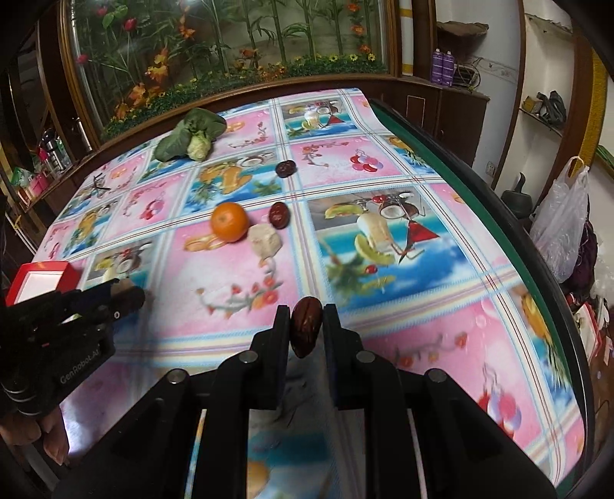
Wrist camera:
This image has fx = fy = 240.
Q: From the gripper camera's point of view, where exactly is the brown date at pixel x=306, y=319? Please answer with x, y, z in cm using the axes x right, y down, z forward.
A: (0.1, 3.1, 10.8)
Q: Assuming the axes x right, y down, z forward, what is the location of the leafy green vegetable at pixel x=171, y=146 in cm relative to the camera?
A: (-22.6, -18.2, 32.8)
